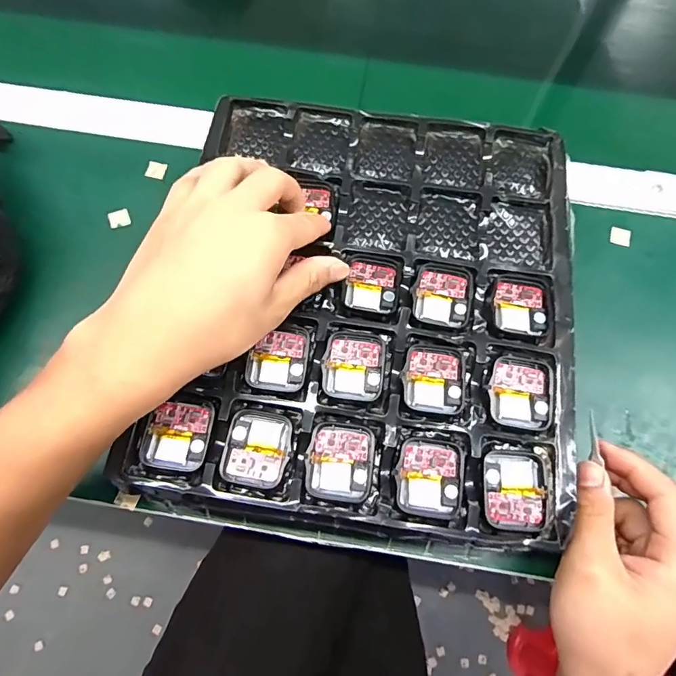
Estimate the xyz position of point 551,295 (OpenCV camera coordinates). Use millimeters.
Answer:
(139, -28, 294)

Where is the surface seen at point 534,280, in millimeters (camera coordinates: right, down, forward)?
(130, -38, 300)

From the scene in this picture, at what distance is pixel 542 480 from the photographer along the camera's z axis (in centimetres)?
25.8

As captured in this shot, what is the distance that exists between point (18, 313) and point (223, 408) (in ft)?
0.661

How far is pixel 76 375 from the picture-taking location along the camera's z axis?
0.684 feet

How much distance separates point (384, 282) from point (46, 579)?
3.297 feet

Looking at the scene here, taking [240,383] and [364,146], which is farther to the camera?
[364,146]

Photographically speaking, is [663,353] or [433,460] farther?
[663,353]

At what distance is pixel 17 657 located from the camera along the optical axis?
849mm

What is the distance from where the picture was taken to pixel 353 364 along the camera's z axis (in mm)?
281

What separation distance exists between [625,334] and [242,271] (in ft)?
0.987

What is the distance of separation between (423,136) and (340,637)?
431 mm

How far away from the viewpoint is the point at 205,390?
27.3cm

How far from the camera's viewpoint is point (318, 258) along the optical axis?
27.4cm

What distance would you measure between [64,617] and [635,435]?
104.1 cm

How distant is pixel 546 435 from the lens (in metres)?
0.265

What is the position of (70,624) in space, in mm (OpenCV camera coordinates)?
(-518, 554, 873)

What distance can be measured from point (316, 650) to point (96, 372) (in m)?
0.331

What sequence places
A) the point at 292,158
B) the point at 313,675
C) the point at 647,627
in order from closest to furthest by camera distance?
1. the point at 647,627
2. the point at 292,158
3. the point at 313,675

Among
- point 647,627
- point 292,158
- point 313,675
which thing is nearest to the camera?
point 647,627

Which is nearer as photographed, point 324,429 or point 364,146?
point 324,429

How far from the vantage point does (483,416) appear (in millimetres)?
269

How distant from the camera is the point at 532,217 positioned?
31.8cm
